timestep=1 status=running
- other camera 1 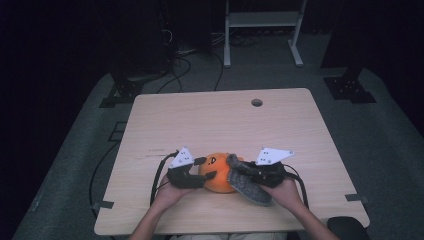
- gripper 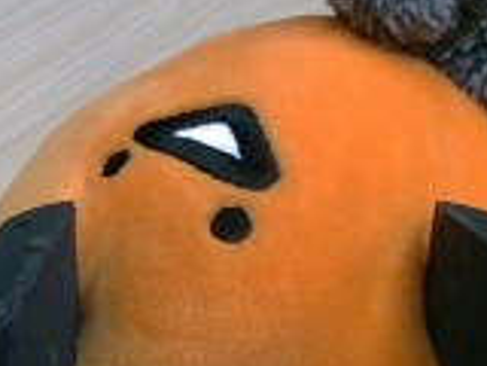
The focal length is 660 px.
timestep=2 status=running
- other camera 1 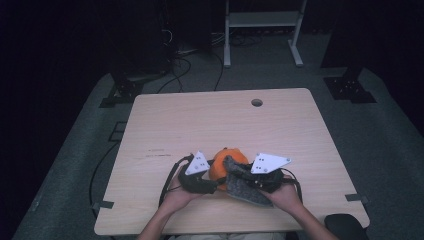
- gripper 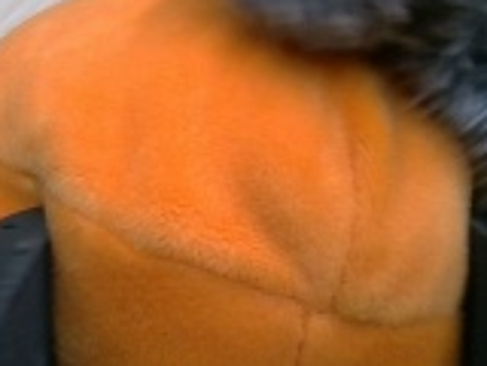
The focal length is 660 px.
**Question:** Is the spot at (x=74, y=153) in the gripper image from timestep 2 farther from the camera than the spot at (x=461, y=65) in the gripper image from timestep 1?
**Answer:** No.

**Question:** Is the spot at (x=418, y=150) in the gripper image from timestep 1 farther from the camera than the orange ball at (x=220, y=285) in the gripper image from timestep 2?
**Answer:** Yes.

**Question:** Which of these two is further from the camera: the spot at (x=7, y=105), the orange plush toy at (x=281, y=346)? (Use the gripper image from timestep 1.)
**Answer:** spot at (x=7, y=105)

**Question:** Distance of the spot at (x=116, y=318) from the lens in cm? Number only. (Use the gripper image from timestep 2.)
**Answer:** 7.9

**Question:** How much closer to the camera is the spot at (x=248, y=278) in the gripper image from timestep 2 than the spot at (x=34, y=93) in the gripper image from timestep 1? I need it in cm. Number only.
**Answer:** 18.7

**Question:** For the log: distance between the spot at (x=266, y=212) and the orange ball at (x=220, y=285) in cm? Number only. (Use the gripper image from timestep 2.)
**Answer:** 1.0

